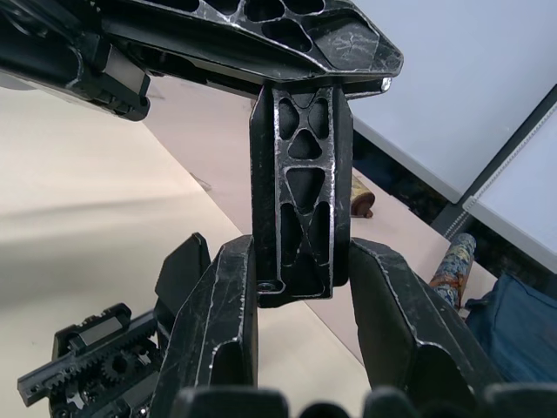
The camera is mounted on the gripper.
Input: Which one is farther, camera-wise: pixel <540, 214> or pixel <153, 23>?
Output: pixel <540, 214>
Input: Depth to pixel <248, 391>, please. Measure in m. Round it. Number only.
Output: 0.05
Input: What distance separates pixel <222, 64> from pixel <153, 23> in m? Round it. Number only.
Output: 0.02
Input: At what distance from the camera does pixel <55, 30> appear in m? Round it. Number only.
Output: 0.08
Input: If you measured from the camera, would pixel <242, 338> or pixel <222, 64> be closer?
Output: pixel <242, 338>
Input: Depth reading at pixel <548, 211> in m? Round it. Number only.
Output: 0.65
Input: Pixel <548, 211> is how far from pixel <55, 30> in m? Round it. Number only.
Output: 0.81
